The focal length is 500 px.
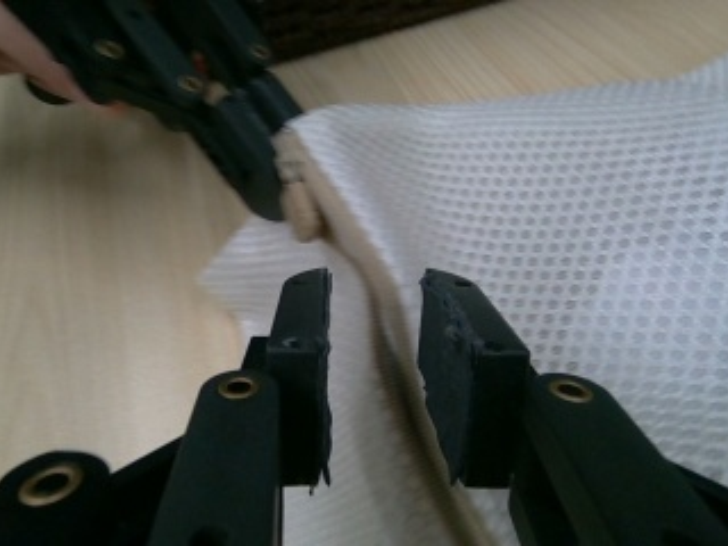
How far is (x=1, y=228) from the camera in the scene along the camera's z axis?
220 mm

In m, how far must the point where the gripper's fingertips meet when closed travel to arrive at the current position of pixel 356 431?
0.055

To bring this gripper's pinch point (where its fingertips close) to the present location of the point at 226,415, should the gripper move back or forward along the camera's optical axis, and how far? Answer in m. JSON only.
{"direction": "back", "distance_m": 0.050}

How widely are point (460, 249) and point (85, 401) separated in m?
0.144

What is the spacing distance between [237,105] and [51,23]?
5.7 cm

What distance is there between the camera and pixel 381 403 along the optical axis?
15.1 centimetres

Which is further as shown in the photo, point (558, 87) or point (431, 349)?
point (558, 87)

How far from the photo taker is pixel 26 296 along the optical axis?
197mm

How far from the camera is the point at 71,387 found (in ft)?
0.567

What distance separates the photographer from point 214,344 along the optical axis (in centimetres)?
18.1

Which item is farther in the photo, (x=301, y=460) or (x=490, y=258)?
(x=490, y=258)

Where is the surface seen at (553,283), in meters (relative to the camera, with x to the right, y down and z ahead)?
(0.059, 0.003, 0.160)

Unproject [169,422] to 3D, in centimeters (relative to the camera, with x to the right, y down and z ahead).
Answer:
(-6.7, 5.1, 16.4)

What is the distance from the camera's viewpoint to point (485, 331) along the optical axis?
0.255 feet

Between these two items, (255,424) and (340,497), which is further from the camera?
(340,497)

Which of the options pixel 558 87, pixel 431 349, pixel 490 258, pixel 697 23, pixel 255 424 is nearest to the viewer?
pixel 255 424

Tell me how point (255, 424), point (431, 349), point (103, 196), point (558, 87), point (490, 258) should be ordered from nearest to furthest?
point (255, 424), point (431, 349), point (490, 258), point (103, 196), point (558, 87)

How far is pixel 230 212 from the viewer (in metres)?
0.219

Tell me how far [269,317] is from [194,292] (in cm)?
3.9

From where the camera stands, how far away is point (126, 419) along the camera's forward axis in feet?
0.543

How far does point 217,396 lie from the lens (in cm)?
6.6

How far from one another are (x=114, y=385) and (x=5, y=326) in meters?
0.061

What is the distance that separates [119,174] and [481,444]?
0.227 metres

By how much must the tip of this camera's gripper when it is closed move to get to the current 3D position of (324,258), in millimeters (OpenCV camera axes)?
(-14, -14, 54)

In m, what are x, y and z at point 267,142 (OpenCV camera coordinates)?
(-0.030, -0.040, 0.149)

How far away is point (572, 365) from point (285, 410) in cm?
9.9

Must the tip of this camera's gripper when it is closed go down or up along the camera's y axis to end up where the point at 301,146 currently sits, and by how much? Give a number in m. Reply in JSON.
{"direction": "up", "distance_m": 0.046}
